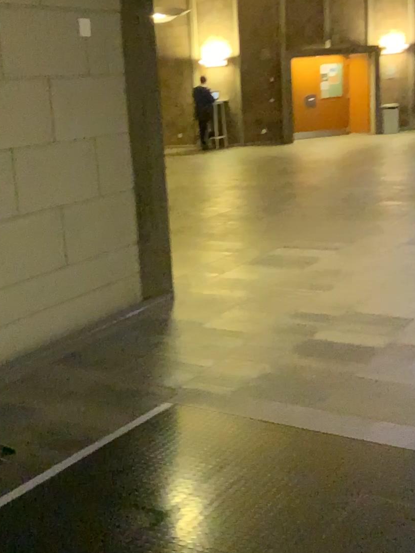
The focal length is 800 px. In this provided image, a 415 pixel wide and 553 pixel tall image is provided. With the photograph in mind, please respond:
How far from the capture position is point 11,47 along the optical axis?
4.59 metres

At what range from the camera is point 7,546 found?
2.61 metres

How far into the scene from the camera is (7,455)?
3488mm

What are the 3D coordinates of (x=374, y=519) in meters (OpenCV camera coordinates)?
(0.56, 0.82, 2.76)

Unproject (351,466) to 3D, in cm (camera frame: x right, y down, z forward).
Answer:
(56, 74, 318)

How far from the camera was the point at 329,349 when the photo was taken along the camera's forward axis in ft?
15.1

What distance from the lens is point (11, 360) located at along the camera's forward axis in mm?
4680

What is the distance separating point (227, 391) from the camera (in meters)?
4.09

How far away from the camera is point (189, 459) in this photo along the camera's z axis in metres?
3.28

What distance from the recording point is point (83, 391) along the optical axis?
419 cm

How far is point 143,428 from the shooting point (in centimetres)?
364
